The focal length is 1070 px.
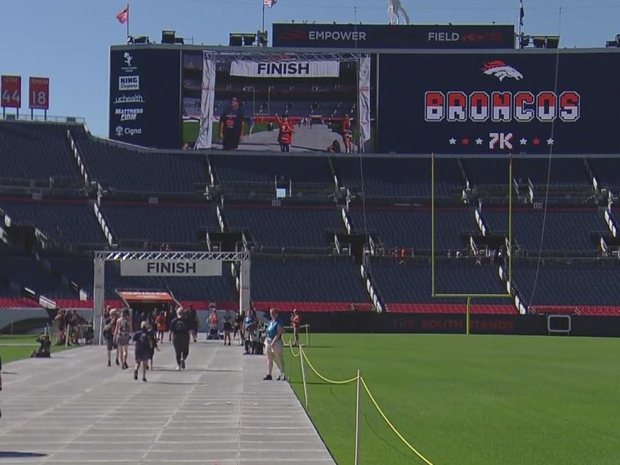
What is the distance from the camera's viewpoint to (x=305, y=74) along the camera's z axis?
72.2 metres

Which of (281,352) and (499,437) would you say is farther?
(281,352)

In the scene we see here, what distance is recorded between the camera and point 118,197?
73.4 m

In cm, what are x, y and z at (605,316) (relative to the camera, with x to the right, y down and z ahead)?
(1637, 464, 5959)

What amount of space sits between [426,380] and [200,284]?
41378mm

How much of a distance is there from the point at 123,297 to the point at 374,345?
23.3 metres

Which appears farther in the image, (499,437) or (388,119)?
(388,119)

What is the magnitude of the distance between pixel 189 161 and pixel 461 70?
20.3 metres

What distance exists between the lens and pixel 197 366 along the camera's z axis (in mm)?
31995

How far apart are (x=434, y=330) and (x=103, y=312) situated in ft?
67.9

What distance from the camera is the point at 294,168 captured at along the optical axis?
256 ft

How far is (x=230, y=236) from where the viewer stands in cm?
7200

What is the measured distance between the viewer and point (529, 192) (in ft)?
245

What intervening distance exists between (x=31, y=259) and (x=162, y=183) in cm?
1262

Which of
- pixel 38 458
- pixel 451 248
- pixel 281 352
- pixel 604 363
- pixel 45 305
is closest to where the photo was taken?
pixel 38 458

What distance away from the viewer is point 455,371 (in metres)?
28.7

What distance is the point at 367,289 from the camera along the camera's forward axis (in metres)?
66.5

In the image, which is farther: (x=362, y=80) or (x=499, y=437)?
(x=362, y=80)

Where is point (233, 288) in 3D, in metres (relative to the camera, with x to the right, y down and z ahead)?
(-4.71, 3.47, 65.91)

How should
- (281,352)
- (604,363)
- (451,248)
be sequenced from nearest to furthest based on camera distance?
(281,352) < (604,363) < (451,248)

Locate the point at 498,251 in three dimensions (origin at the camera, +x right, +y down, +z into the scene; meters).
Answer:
(12.38, 1.21, 70.57)

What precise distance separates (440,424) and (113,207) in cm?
5840

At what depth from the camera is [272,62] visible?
238 ft
